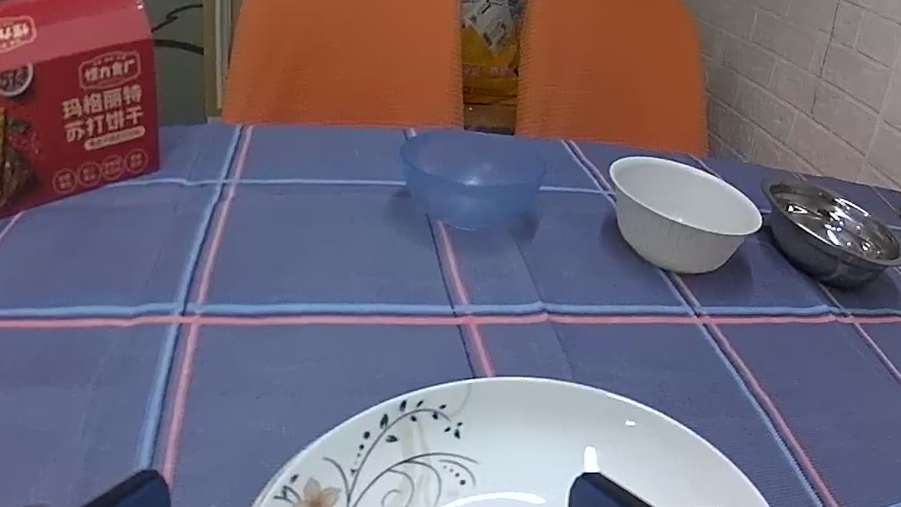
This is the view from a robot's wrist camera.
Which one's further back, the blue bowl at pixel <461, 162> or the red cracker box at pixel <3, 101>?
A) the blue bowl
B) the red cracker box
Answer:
A
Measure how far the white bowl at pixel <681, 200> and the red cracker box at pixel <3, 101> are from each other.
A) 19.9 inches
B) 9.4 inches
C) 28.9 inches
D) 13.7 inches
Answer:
A
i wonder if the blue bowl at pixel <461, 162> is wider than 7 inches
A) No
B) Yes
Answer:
A
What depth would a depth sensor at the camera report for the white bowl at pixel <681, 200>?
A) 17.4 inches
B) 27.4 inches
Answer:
A
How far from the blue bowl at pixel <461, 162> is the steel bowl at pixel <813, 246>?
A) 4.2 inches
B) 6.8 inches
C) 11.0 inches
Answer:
C
